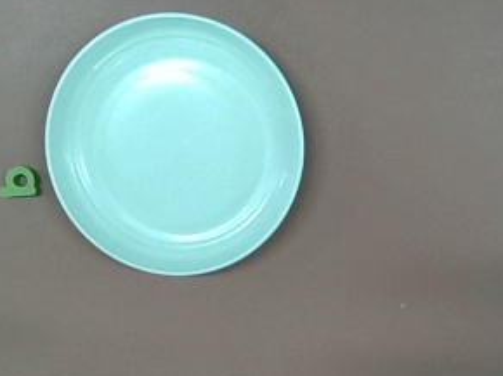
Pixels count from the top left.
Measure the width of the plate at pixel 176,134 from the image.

198 millimetres

